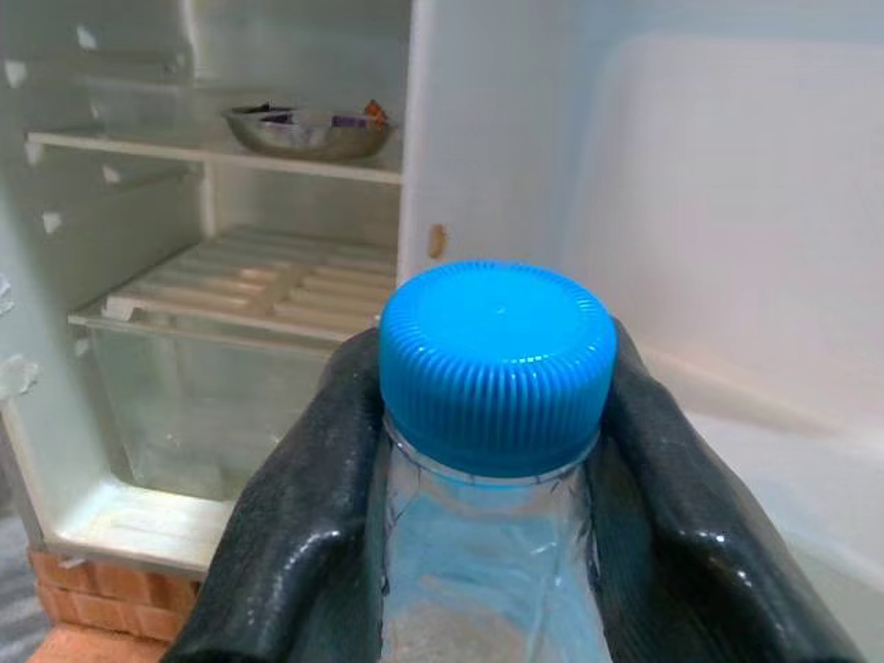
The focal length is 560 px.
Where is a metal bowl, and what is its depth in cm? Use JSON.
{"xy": [278, 131], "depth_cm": 45.2}
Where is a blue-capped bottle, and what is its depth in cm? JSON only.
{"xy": [499, 351], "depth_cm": 6.4}
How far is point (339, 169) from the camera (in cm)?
44.9
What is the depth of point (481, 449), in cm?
6.4
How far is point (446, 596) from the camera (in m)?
0.083
